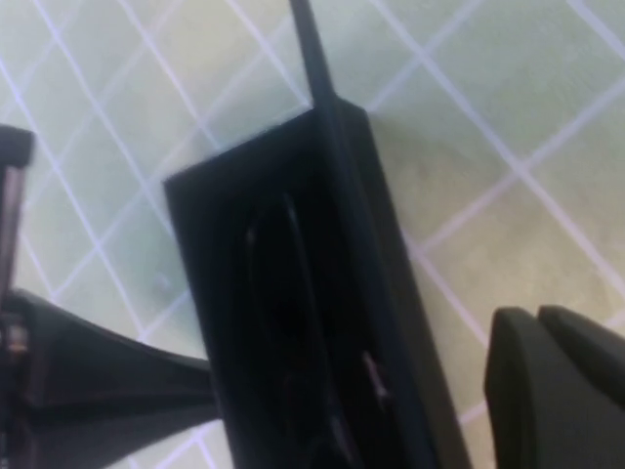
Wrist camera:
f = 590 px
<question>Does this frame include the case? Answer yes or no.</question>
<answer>yes</answer>
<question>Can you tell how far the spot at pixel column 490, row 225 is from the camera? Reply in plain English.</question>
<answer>I'd estimate 20.5 cm.</answer>
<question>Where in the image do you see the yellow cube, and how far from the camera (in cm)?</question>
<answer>I don't see a yellow cube.</answer>
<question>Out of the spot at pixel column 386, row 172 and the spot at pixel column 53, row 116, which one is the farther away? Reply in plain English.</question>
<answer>The spot at pixel column 53, row 116 is farther.</answer>
